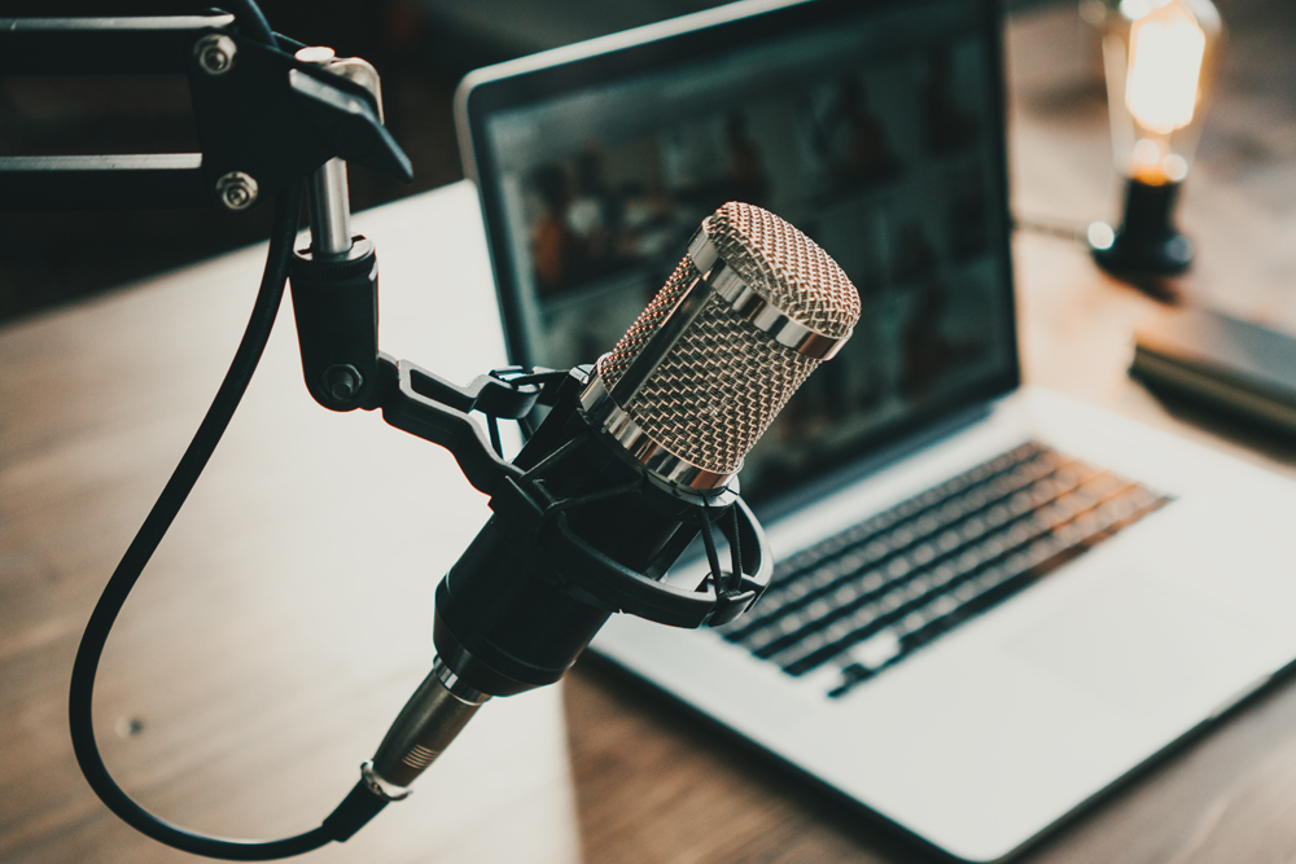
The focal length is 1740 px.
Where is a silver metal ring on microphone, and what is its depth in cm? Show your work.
Location: (758, 303)
Edge pixels: (688, 248), (830, 359)
Span in pixels = sqrt((830 - 688)^2 + (359 - 248)^2) = 180 px
Real span ≈ 5.0 cm
Depth = focal length * real span / span in pixels = 1740 * 5.0 / 180 = 48.3 cm
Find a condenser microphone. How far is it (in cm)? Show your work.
Location: (633, 477)
Edge pixels: (384, 798), (814, 244)
Span in pixels = sqrt((814 - 384)^2 + (798 - 244)^2) = 701 px
Real span ≈ 20.5 cm
Depth = focal length * real span / span in pixels = 1740 * 20.5 / 701 = 50.9 cm
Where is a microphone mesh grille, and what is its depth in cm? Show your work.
Location: (732, 349)
Edge pixels: (662, 444), (805, 237)
Span in pixels = sqrt((805 - 662)^2 + (444 - 237)^2) = 252 px
Real span ≈ 7.2 cm
Depth = focal length * real span / span in pixels = 1740 * 7.2 / 252 = 49.7 cm
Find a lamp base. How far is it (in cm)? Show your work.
Location: (1143, 235)
Edge pixels: (1113, 273), (1178, 184)
Span in pixels = sqrt((1178 - 1113)^2 + (273 - 184)^2) = 110 px
Real span ≈ 7.7 cm
Depth = focal length * real span / span in pixels = 1740 * 7.7 / 110 = 121.8 cm
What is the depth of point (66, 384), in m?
1.136
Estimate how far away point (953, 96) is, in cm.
98.2
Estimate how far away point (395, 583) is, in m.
0.886
